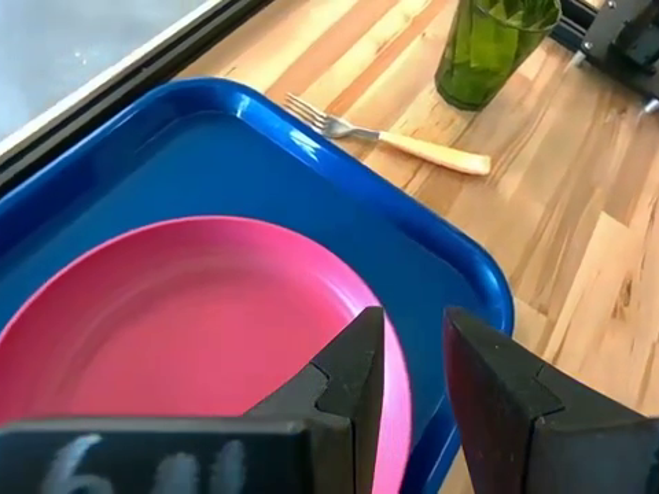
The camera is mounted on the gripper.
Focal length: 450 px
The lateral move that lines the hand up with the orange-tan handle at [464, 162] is 7 centimeters right.
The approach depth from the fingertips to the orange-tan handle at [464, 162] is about 33 centimeters.
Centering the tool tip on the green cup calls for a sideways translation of 9 centimeters right.
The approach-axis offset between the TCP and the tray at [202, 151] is 28 centimeters.
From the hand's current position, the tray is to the left.
